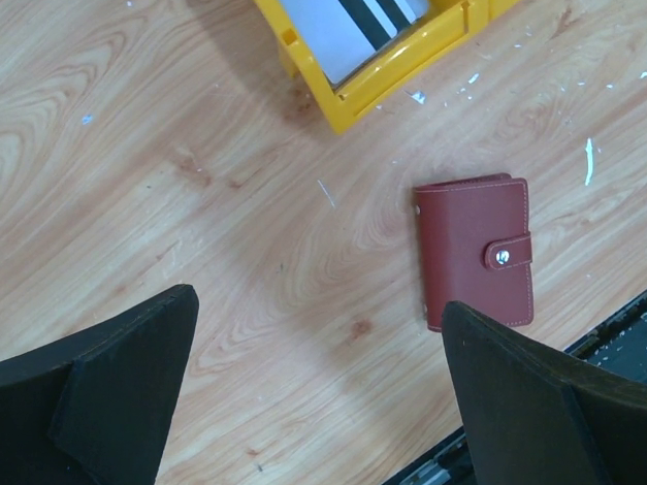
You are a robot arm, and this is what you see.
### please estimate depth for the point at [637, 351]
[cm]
35.3 cm

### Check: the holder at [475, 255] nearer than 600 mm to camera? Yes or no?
Yes

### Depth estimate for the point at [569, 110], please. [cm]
32.5 cm

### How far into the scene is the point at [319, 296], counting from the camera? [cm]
33.2 cm

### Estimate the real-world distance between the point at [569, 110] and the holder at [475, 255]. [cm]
12.9 cm

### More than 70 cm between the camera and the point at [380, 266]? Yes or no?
No

